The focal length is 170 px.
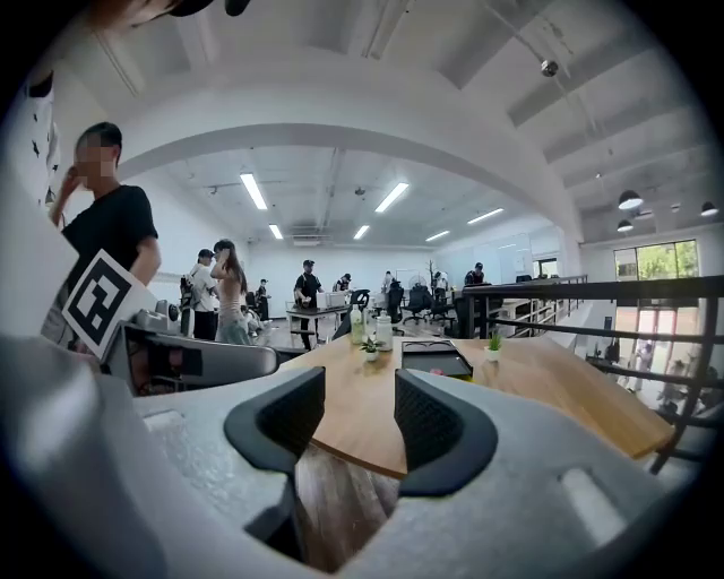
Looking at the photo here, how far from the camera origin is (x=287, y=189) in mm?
3343

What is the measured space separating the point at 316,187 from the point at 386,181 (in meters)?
1.57

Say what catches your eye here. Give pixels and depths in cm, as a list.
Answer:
- box [436,357]: 53.1 cm

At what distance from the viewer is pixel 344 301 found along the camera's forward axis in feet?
9.50

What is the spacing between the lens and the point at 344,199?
163.09 inches

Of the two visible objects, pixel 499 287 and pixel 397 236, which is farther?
pixel 397 236

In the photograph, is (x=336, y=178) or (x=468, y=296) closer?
(x=468, y=296)

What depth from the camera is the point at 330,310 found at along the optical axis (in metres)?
2.55

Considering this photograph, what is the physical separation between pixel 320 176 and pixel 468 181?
132.66 inches

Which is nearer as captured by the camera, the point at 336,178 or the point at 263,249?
the point at 336,178

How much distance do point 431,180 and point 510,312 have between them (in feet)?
10.58

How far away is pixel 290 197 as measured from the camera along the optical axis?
12.089 ft

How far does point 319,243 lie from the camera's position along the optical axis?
594.0 centimetres

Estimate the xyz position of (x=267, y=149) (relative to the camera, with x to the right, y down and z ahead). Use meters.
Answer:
(-1.465, -2.167, 2.063)

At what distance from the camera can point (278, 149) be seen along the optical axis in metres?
2.13

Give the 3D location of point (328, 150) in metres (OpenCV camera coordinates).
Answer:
(-0.534, -2.281, 2.390)

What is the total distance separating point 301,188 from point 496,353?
4.18 meters

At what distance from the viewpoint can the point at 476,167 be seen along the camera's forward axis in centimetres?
126.9
